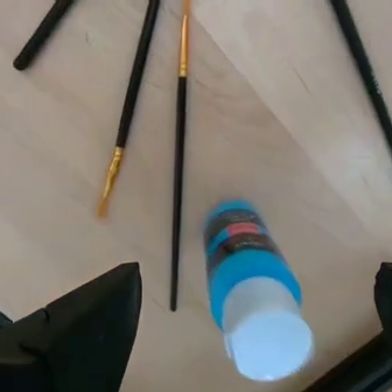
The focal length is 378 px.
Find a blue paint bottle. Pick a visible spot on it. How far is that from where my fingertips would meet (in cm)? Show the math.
Where the fingertips would meet: at (256, 276), depth ~ 10.9 cm
Blue paint bottle: at (247, 286), depth ~ 13.2 cm
Ahead = object depth - fingertip depth = 13.2 - 10.9 = 2.3 cm
Right of the fingertips ~ -0.1 cm
Down from the fingertips ~ 0.8 cm
Distance = sqrt(ahead**2 + right**2 + down**2) = sqrt(2.3**2 + (-0.1)**2 + 0.8**2) = 2.4 cm
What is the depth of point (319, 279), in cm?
22.8
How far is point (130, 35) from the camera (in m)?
0.177
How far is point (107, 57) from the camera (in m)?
0.180
